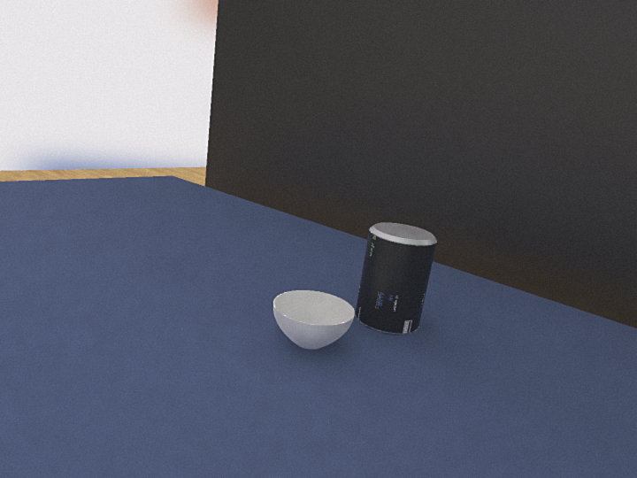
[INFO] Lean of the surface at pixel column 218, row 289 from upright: 90°
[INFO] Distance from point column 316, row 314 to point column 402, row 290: 9.4 centimeters
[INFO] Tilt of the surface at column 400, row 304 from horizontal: 90°
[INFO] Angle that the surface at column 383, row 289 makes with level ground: 90°
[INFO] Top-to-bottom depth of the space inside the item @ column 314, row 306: 3.1 centimeters
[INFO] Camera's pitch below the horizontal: 16°
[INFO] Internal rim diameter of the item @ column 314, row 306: 7.9 centimeters
